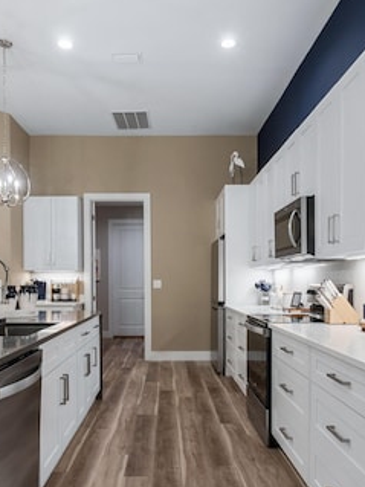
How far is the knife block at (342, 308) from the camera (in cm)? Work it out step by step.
Endpoints: (324, 316), (359, 316)
Physical size ~ 23.2 cm
Apparent size = 359 - 324 = 35 px
Focal length ~ 420 px
Distance = focal length * physical size / apparent size = 420 * 23.2 / 35 = 278.4 cm
